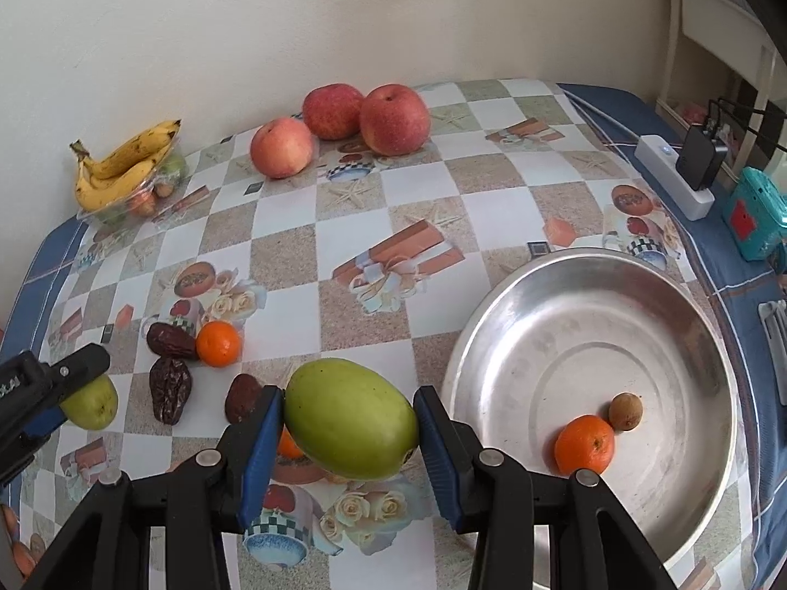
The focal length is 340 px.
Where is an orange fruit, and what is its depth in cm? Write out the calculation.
Location: (216, 342)
Opposite edges: (218, 321), (218, 367)
Size in the image = 367 - 321 = 46 px
Actual size: about 3.4 cm
Depth = focal length * actual size / size in the image = 340 * 3.4 / 46 = 25.1 cm
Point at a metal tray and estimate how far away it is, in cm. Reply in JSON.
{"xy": [581, 327], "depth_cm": 19.3}
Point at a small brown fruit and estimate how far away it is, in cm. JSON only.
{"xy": [626, 407], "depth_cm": 14.4}
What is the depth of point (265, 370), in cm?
24.1
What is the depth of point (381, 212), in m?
0.277
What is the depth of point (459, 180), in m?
0.275
